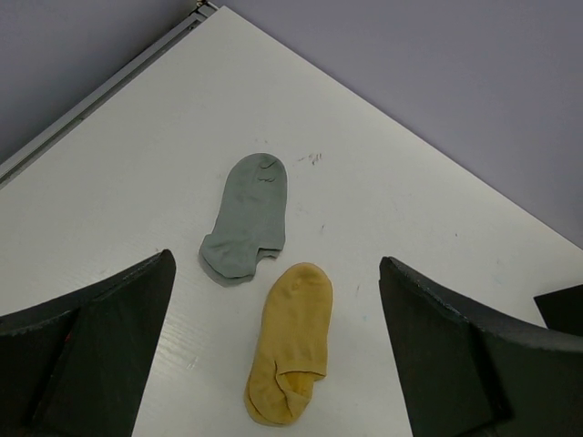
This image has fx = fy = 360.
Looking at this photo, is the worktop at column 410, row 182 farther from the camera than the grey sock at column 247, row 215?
Yep.

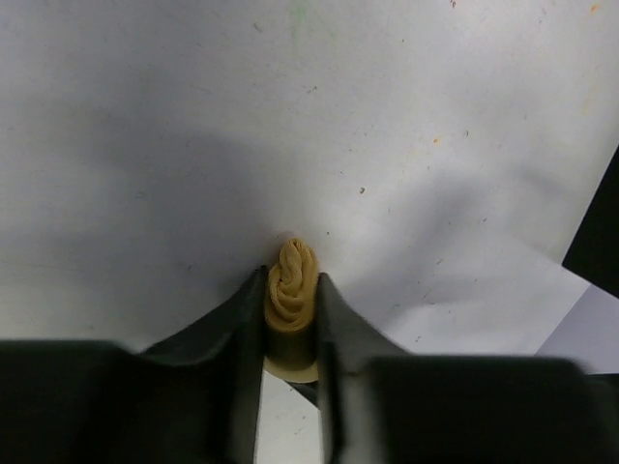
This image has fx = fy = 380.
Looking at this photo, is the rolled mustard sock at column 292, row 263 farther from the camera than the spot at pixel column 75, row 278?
Yep.

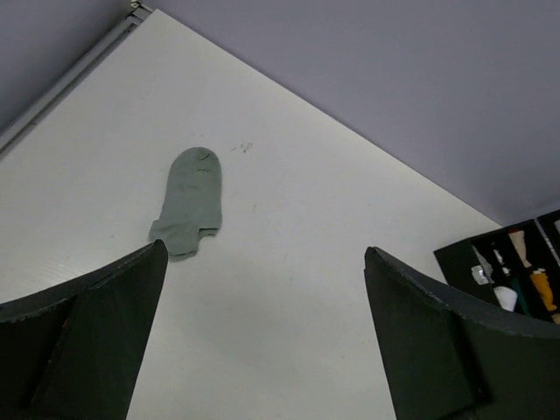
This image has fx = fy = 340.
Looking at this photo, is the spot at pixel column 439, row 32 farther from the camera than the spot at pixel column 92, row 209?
Yep.

